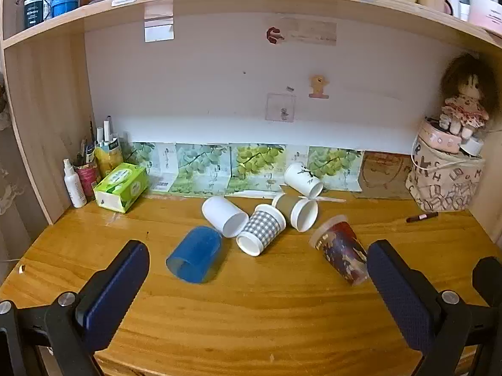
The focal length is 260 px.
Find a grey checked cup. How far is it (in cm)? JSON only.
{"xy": [261, 230], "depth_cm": 46.2}
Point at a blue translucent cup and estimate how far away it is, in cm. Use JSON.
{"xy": [195, 255], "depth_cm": 40.3}
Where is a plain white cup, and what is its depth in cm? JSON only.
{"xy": [224, 216], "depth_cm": 49.8}
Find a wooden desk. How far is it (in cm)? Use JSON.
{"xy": [255, 308], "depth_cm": 37.0}
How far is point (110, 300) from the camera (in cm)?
7.1
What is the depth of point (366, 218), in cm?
56.9
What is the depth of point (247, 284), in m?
0.413
